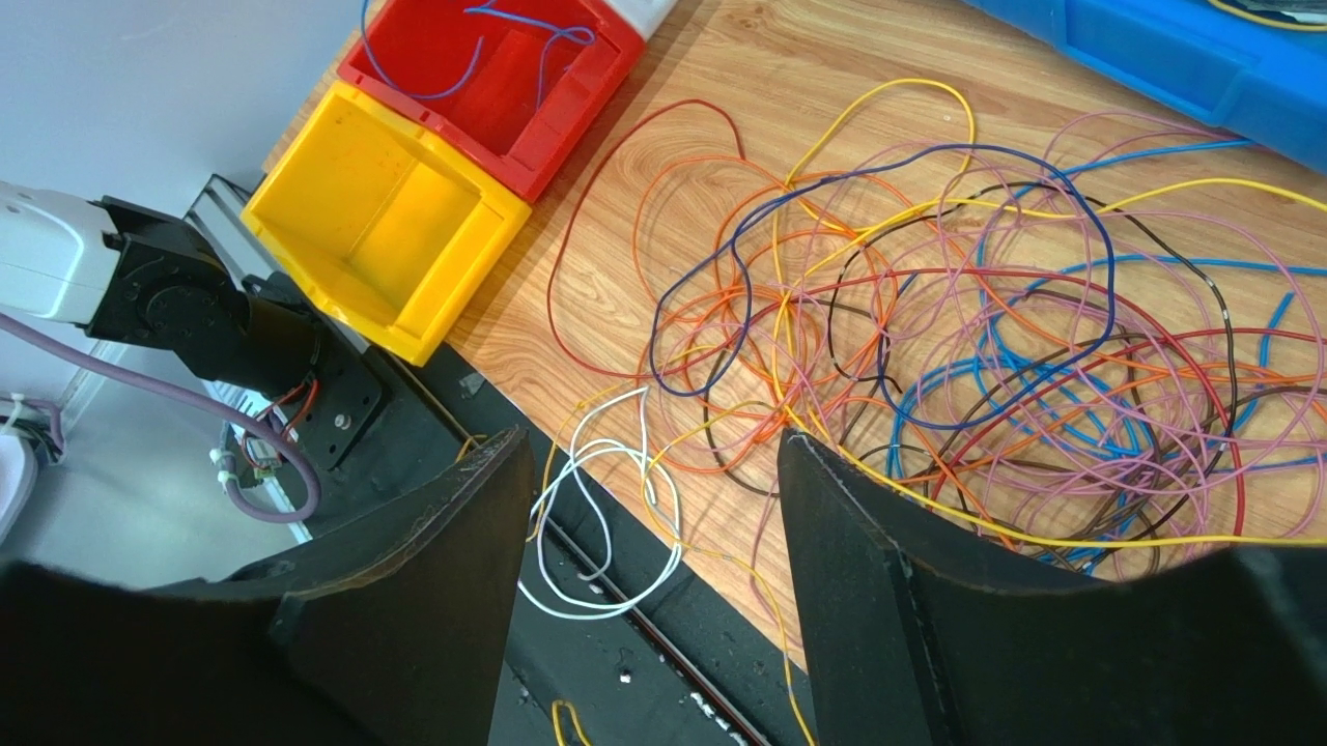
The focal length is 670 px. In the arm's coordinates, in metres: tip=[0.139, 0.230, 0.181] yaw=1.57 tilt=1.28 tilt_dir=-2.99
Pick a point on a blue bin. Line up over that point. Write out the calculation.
Blue bin: pixel (1232, 70)
Going straight down, the gripper lands at: (831, 535)
Error right in the picture ≈ 0.163 m
Error up in the picture ≈ 0.140 m
Picture right, in the arm's axes = (cos(yaw), sin(yaw)) = (cos(1.57), sin(1.57)) = (0.001, 1.000)
Picture up, in the arm's axes = (-sin(yaw), cos(yaw)) = (-1.000, 0.001)
Move = error right × picture right + error up × picture up = 0.163 × (0.001, 1.000) + 0.140 × (-1.000, 0.001) = (-0.140, 0.163) m
Goal = tip + move = (0.139, 0.230) + (-0.140, 0.163) = (-0.001, 0.393) m
Length of the move = √((-0.140)² + 0.163²) = 0.215 m
Lined up to begin with (within 0.02 m)? 0.215 ≥ 0.02, so no
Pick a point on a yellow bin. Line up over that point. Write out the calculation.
Yellow bin: pixel (379, 216)
Going straight down, the gripper lands at: (831, 535)
Error right in the picture ≈ -0.321 m
Error up in the picture ≈ 0.258 m
Picture right, in the arm's axes = (cos(yaw), sin(yaw)) = (cos(1.57), sin(1.57)) = (0.001, 1.000)
Picture up, in the arm's axes = (-sin(yaw), cos(yaw)) = (-1.000, 0.001)
Move = error right × picture right + error up × picture up = -0.321 × (0.001, 1.000) + 0.258 × (-1.000, 0.001) = (-0.258, -0.321) m
Goal = tip + move = (0.139, 0.230) + (-0.258, -0.321) = (-0.119, -0.091) m
Length of the move = √((-0.258)² + (-0.321)²) = 0.412 m
Lined up to begin with (within 0.02 m)? 0.412 ≥ 0.02, so no
